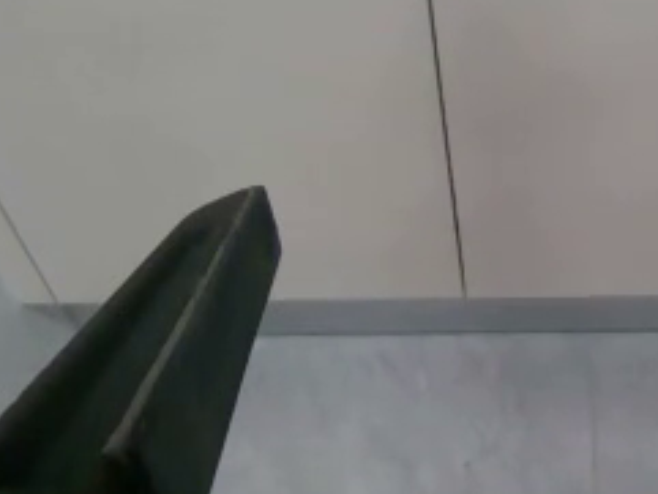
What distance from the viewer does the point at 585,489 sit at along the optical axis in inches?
32.68

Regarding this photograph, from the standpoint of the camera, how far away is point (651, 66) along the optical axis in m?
0.665

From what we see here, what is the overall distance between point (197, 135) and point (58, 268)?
0.770 feet

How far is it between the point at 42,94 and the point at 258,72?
0.180m

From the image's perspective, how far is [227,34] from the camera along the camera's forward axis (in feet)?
2.353

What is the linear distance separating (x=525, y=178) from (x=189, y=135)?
0.287 metres

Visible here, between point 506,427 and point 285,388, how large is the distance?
0.816 ft

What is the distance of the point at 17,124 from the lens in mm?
817

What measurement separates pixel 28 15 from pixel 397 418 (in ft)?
1.658

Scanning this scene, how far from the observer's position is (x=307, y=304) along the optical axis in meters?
1.016

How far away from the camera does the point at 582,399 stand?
90.9cm

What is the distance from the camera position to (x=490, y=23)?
667mm

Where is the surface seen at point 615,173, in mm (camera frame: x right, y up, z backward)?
(250, 65, -745)

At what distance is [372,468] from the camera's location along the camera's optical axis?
0.905 meters

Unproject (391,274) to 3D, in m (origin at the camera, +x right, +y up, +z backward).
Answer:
(0.065, -0.027, -0.879)

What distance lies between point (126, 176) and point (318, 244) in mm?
175

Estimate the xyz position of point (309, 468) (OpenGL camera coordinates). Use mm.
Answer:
(-14, -222, -921)

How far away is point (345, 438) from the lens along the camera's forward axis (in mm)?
941
